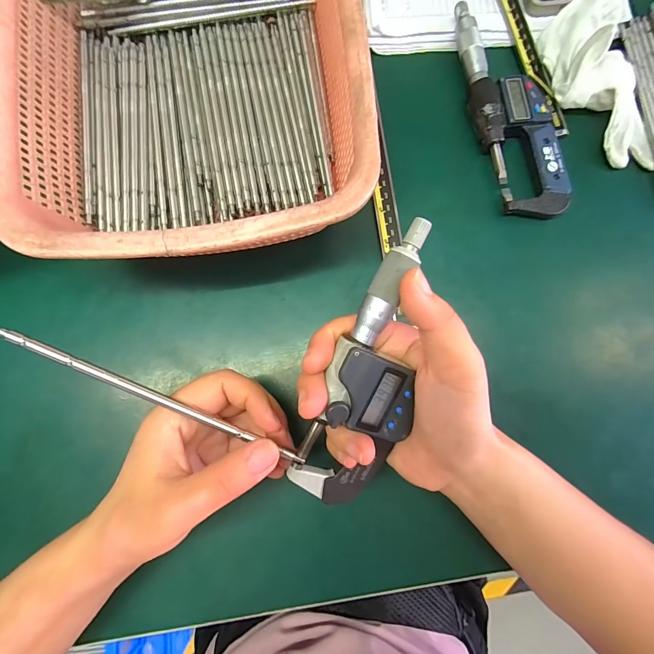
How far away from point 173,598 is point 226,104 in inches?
13.65

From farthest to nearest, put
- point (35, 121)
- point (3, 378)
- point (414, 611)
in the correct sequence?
point (414, 611) > point (3, 378) > point (35, 121)

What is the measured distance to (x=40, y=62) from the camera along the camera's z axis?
0.232m

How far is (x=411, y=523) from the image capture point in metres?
0.228

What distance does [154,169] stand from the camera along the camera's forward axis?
25.4 centimetres

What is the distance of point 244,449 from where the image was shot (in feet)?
0.553

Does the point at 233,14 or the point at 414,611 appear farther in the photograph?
the point at 414,611

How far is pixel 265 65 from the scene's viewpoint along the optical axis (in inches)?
10.32

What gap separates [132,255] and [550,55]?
34.1 cm

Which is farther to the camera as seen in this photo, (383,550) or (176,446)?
(383,550)

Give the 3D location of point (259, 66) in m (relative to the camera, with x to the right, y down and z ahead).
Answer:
(-0.051, -0.199, 0.262)

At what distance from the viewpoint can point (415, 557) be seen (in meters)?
0.228

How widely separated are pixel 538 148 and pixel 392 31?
6.09 inches

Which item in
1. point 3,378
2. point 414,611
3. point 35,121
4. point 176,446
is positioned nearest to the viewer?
point 176,446

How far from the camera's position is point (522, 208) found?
0.817 feet

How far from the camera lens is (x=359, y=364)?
0.167 meters

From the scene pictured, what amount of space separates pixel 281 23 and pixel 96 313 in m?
0.267

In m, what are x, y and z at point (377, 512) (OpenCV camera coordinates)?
(0.034, 0.125, 0.230)

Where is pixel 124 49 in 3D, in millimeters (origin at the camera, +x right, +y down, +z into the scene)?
(-156, -214, 267)

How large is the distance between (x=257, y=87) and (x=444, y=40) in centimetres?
16.0

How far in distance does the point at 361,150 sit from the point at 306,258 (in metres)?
0.091

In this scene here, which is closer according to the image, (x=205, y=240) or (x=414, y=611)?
(x=205, y=240)

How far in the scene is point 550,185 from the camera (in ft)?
0.825
